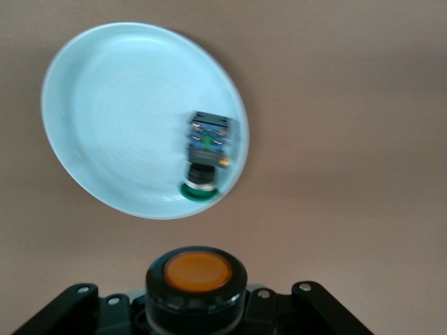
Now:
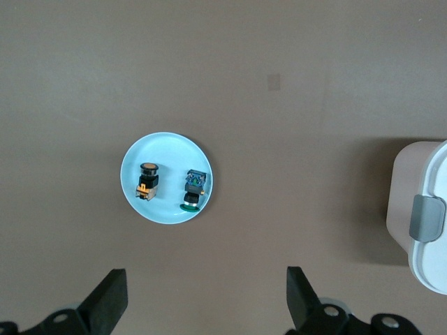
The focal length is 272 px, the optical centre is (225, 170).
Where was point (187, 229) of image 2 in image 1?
[195, 221]
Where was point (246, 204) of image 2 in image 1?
[308, 179]
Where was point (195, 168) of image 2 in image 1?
[205, 109]
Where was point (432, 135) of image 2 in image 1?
out of view
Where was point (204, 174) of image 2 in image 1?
[225, 124]
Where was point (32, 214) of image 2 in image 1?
out of view
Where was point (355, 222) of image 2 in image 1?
out of view
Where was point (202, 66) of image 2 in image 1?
out of view
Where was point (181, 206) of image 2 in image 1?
[181, 188]
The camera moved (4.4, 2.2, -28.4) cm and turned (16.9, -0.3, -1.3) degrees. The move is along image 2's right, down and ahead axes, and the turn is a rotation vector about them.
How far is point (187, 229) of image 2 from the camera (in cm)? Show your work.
Match in image 1: (195, 221)
Lens distortion: small
With the camera's turn undone = (195, 221) rotated by (-16.9, 0.3, 1.3) degrees = (191, 311)
Shift in y = 311 - 229 = 82 px
Pixels from centre = 311 - 170 = 141 px
Depth = (focal length * move down - pixels from centre * move ahead) / shift = (272 * 2.2 - 141 * (-28.4)) / 82 = (598.4 - (-4004.4)) / 82 = 4602.8 / 82 = 56.1 cm
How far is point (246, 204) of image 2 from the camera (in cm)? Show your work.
Match in image 1: (308, 179)
Lens distortion: small
With the camera's turn undone = (308, 179) rotated by (-16.9, 0.3, 1.3) degrees = (313, 265)
Shift in x = 313 - 246 = 67 px
Pixels from centre = 313 - 225 = 88 px
Depth = (focal length * move right - pixels from centre * move ahead) / shift = (272 * 4.4 - 88 * (-28.4)) / 67 = (1196.8 - (-2499.2)) / 67 = 3696 / 67 = 55.2 cm
